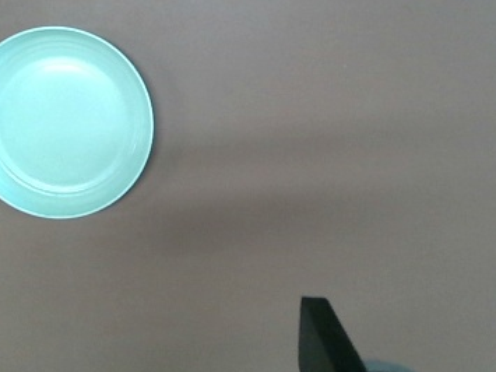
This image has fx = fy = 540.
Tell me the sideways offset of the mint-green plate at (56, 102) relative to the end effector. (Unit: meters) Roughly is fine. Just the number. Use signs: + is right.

-0.12

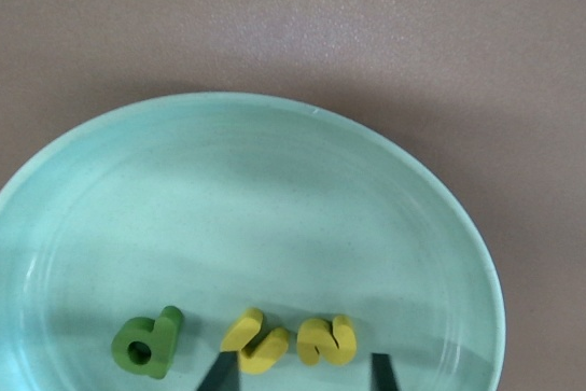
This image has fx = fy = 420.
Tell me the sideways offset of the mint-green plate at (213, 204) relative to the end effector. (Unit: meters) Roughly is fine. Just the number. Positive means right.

-0.04

